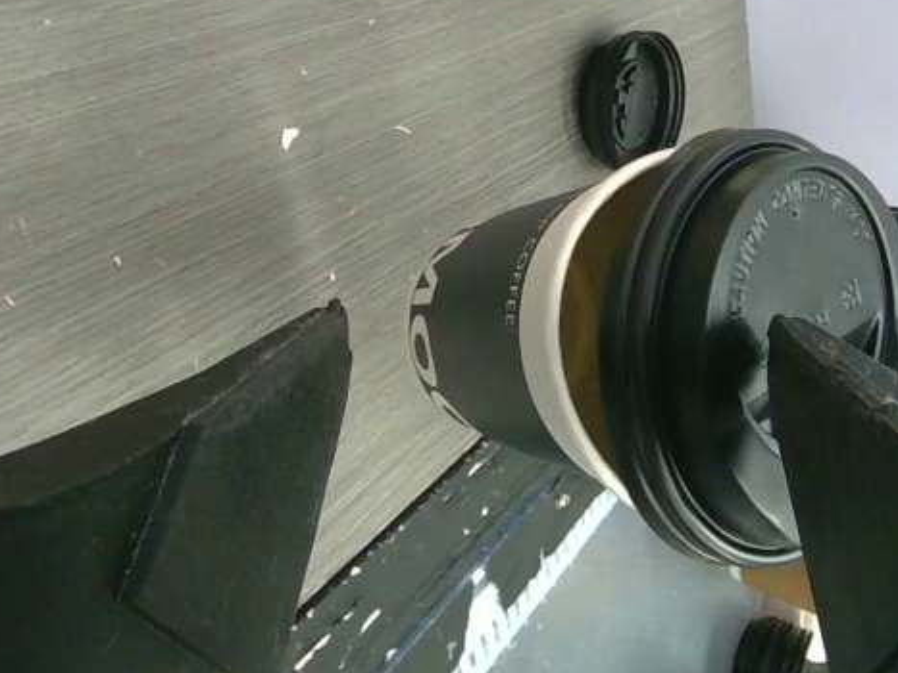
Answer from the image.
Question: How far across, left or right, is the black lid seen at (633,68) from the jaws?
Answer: 4.4 centimetres to the right.

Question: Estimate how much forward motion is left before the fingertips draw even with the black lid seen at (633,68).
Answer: Estimated 33.2 centimetres.

